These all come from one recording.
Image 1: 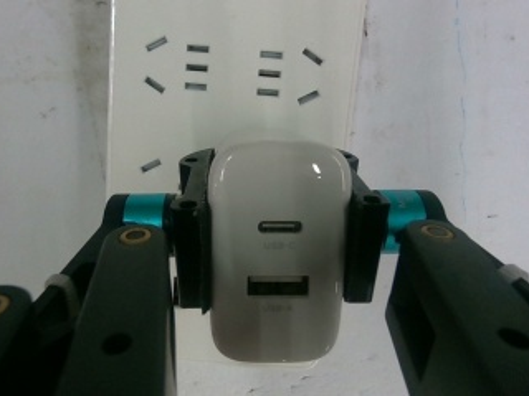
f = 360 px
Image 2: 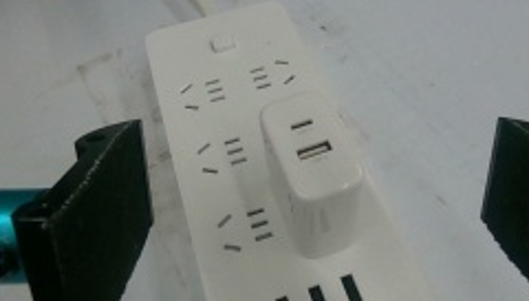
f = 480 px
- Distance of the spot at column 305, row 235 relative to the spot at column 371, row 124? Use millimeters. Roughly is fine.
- 110 millimeters
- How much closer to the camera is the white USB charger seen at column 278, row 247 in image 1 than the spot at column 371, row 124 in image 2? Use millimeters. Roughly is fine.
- 182 millimeters
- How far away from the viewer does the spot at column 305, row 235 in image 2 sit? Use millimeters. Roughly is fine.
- 185 millimeters
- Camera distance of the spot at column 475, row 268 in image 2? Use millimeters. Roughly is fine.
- 217 millimeters
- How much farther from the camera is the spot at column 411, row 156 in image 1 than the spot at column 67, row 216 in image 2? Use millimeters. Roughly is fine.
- 83 millimeters
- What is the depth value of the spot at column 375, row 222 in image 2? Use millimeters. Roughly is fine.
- 203 millimeters
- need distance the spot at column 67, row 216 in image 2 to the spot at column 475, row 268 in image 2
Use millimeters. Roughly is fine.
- 196 millimeters
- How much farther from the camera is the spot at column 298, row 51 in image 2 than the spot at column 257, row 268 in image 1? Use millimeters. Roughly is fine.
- 178 millimeters
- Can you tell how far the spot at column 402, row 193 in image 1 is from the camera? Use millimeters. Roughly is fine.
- 98 millimeters
